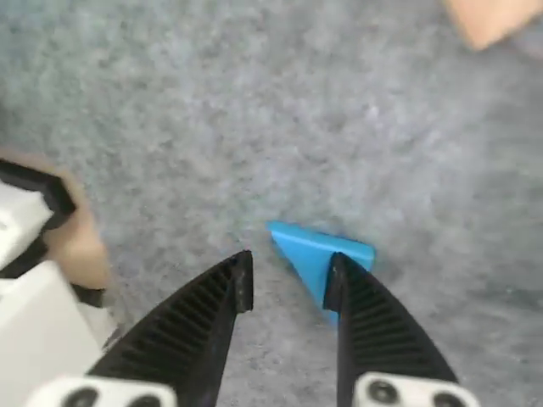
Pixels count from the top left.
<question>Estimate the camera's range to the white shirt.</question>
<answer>There isn't a white shirt in this view.</answer>
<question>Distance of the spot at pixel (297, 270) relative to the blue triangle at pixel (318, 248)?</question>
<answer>Estimated: 1.2 centimeters.</answer>
